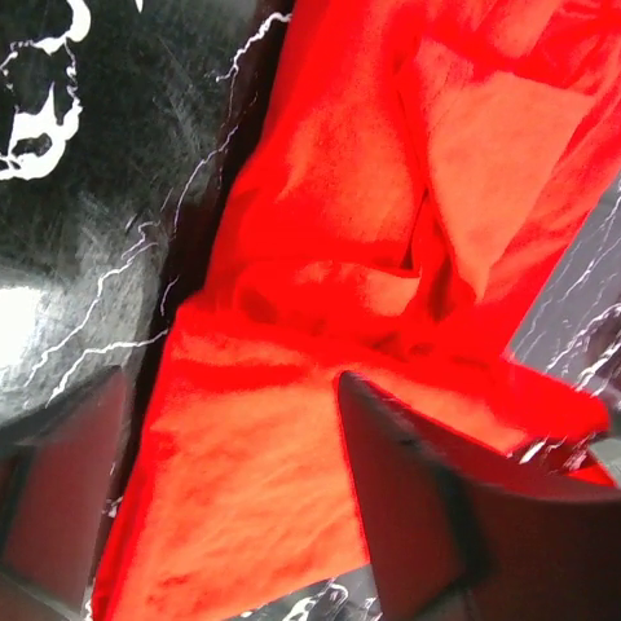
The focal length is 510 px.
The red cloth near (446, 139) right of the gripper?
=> Yes
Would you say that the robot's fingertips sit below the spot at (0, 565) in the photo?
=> No
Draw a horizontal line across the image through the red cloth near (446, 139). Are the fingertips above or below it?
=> Below
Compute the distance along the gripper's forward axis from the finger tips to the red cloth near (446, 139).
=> 7.8 centimeters
